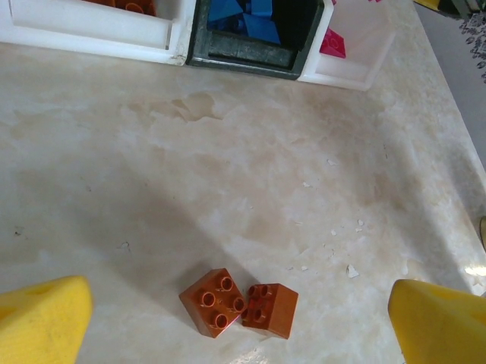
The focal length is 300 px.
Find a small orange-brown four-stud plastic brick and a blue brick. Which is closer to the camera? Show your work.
Small orange-brown four-stud plastic brick: pixel (272, 303), depth: about 20.0 cm
Blue brick: pixel (260, 28), depth: about 27.4 cm
Comparison: 20.0 < 27.4
Answer: small orange-brown four-stud plastic brick
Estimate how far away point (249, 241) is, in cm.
24.1
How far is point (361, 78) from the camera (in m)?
0.34
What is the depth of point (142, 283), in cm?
18.9
